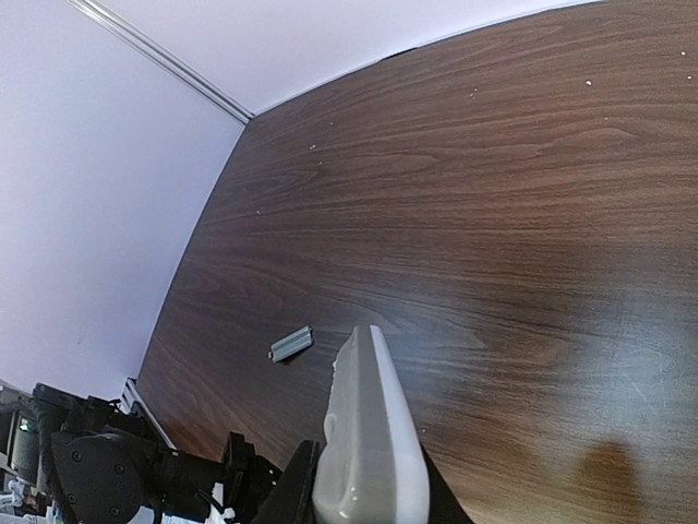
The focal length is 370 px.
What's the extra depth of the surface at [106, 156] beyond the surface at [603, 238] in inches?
~17.2 in.
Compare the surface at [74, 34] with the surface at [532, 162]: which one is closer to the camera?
The surface at [532, 162].
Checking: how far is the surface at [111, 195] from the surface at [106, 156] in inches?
~3.6 in.
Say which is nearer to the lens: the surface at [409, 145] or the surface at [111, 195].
The surface at [409, 145].
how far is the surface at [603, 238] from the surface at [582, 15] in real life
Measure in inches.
~12.3 in.
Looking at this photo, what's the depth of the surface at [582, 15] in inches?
~12.8 in.
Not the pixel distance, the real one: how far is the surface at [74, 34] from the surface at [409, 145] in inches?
~32.0 in.
